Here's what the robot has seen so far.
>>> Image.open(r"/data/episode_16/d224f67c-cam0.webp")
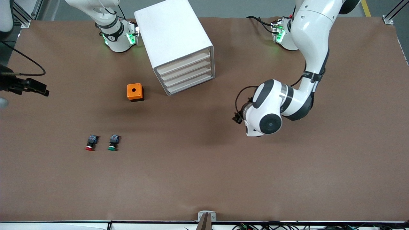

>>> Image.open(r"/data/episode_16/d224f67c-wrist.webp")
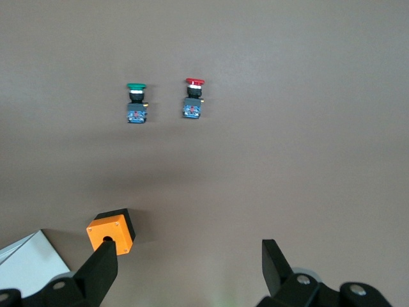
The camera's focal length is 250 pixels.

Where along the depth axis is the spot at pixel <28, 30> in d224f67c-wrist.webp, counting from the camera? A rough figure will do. 48 cm
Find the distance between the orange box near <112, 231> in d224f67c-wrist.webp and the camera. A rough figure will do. 52 cm
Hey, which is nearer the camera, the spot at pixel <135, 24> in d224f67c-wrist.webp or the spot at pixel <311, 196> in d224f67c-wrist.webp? the spot at pixel <135, 24> in d224f67c-wrist.webp
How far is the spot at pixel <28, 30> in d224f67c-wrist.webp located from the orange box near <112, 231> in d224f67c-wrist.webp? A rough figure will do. 43 cm
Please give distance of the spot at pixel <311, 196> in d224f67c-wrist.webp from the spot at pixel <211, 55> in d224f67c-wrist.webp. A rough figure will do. 39 cm
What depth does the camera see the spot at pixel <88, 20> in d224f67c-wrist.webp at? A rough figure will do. 48 cm
